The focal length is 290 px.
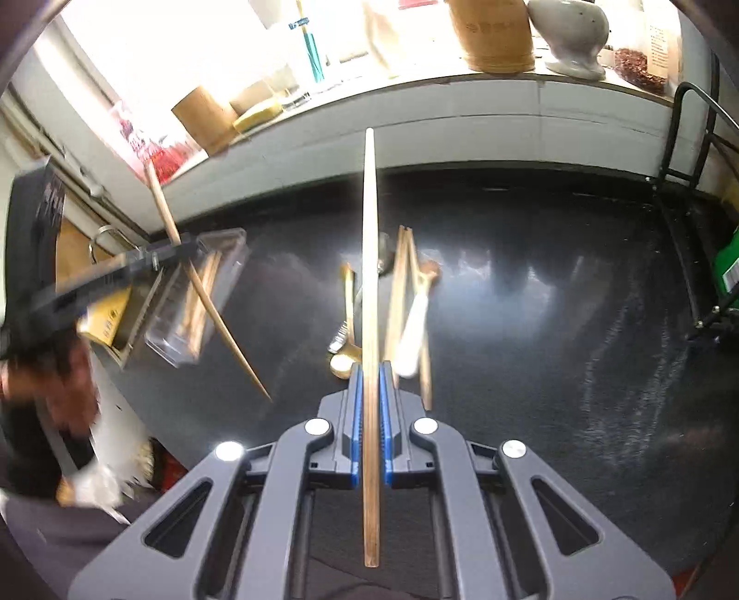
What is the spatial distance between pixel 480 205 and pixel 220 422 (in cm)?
48.2

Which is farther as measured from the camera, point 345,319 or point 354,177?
point 354,177

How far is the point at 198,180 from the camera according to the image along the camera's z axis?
520 millimetres

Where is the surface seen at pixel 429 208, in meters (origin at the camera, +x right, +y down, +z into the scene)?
(0.084, -0.137, 0.388)

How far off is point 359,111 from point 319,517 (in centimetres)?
50.3

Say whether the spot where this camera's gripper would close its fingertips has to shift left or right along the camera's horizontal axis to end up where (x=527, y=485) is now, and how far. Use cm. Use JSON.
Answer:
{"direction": "right", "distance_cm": 3.6}

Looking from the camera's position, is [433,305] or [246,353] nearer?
[433,305]

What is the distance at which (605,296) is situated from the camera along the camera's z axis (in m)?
0.24

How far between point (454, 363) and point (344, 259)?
0.21m

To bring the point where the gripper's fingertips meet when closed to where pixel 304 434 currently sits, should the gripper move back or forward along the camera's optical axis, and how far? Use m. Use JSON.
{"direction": "back", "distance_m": 0.055}

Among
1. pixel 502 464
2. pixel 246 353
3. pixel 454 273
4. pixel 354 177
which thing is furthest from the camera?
pixel 354 177

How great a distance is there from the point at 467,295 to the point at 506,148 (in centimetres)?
21.5

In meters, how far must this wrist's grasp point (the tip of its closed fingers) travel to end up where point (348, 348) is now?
0.19

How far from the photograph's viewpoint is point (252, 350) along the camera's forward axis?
38.2cm

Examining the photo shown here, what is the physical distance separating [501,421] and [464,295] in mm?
143

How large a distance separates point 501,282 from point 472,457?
0.27 metres

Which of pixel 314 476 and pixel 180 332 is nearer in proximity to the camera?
pixel 314 476

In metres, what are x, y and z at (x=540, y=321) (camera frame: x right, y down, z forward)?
(0.176, 0.020, 0.258)

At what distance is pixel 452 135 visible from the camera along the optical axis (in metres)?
0.32

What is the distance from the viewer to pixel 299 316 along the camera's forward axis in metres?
0.38

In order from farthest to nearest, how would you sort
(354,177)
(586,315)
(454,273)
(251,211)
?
(251,211) → (354,177) → (454,273) → (586,315)

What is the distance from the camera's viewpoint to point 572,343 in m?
0.23

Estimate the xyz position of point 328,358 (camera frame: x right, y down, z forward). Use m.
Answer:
(-0.051, 0.066, 0.331)

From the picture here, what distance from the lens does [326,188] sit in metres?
0.46

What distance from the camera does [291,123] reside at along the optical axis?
36.2 centimetres

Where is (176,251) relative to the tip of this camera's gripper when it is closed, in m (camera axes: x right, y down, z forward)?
(-0.144, -0.074, 0.040)

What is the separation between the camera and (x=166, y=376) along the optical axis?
0.44 metres
